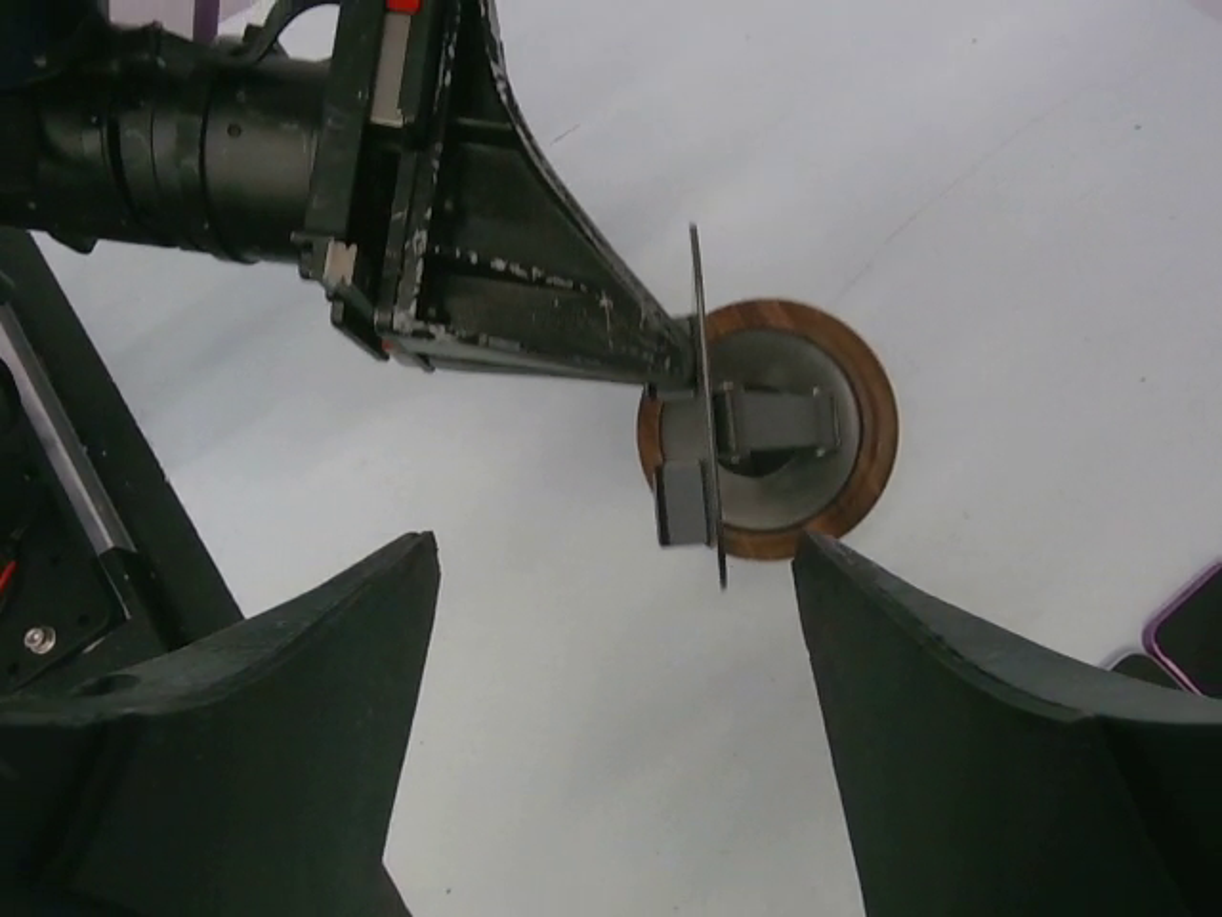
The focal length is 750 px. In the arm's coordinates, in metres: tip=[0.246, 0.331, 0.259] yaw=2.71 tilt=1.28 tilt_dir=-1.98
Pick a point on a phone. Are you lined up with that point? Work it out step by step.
Phone: at (1180, 639)
Going straight down, the gripper lands at: (648, 680)
Offset right in the image ≈ 0.253 m
Offset up in the image ≈ 0.015 m
Image right, in the arm's axes = (cos(yaw), sin(yaw)) = (cos(2.71), sin(2.71)) = (-0.908, 0.418)
Image up, in the arm's axes = (-sin(yaw), cos(yaw)) = (-0.418, -0.908)
Move = offset right × image right + offset up × image up = 0.253 × (-0.908, 0.418) + 0.015 × (-0.418, -0.908) = (-0.236, 0.092) m
Goal = tip + move = (0.246, 0.331) + (-0.236, 0.092) = (0.010, 0.423) m
Distance to move = √((-0.236)² + 0.092²) = 0.253 m
Lined up (within 0.02 m)? 0.253 ≥ 0.02, so no
